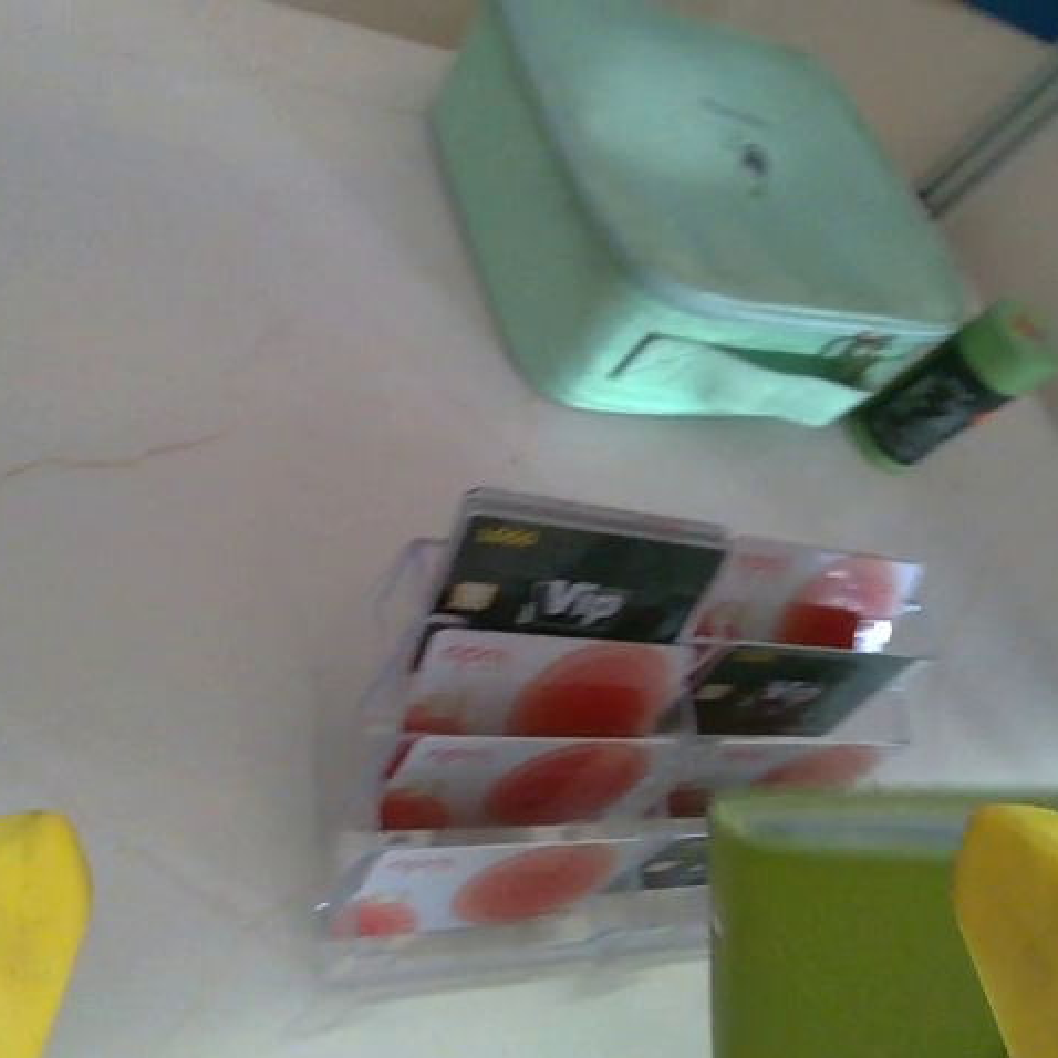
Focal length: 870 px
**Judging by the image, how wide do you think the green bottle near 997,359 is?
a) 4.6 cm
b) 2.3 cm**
a) 4.6 cm

